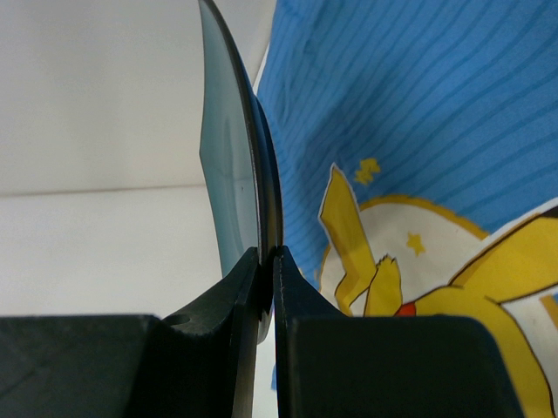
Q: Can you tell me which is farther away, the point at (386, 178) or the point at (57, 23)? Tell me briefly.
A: Looks like the point at (57, 23).
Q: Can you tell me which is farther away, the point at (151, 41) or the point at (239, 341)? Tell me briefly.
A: Looks like the point at (151, 41).
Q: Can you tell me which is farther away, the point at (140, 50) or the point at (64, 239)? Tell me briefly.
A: Looks like the point at (64, 239).
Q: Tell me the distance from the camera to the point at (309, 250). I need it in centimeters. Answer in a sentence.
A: I'd say 35.0 centimetres.
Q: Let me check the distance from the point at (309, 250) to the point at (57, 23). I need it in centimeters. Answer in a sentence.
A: My estimate is 37.2 centimetres.
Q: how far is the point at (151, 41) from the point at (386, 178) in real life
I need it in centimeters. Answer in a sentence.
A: I get 35.4 centimetres.
